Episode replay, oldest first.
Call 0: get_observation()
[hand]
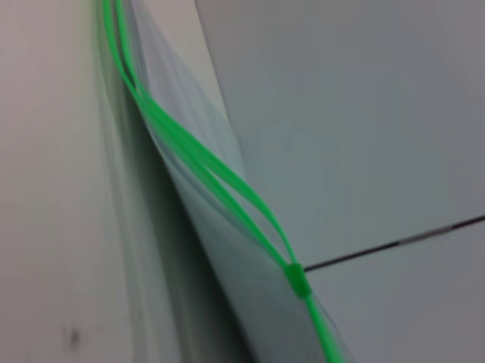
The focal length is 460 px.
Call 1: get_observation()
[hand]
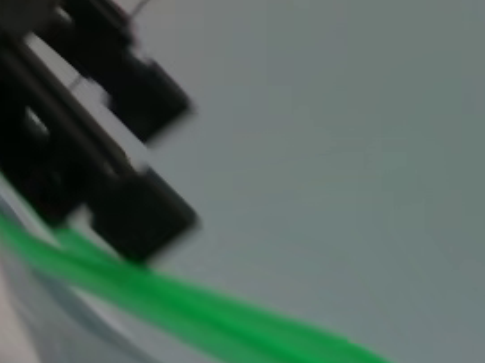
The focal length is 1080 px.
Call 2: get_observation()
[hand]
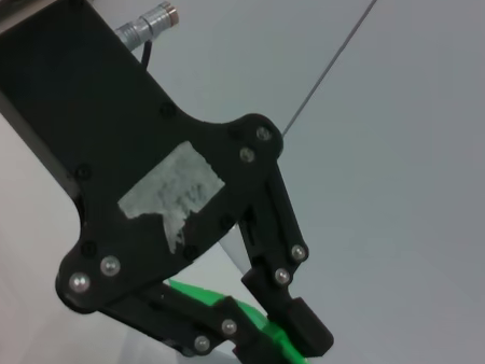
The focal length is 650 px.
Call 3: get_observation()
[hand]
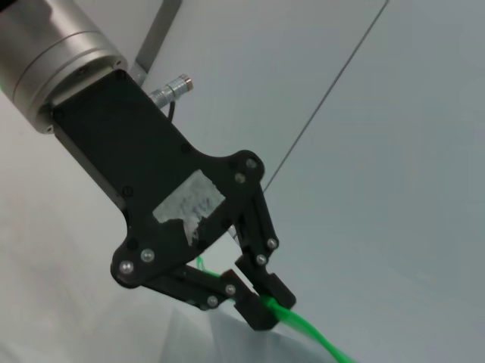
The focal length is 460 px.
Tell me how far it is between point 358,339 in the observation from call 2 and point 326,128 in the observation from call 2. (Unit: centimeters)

17.9cm

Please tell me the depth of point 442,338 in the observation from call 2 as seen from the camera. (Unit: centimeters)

49.9cm

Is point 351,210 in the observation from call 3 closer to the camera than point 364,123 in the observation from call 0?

no

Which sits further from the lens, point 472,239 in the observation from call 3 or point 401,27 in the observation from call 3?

point 401,27 in the observation from call 3

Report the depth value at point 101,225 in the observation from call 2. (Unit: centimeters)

12.3cm

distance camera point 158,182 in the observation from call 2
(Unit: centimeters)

12.7cm

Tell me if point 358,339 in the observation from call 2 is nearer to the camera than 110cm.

yes

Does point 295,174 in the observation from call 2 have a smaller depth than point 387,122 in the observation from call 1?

no

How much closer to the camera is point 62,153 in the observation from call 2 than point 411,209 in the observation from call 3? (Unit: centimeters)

35.9cm

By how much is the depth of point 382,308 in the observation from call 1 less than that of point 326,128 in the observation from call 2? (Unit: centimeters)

10.0cm

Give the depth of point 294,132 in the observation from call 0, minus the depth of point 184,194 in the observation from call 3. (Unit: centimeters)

35.1cm

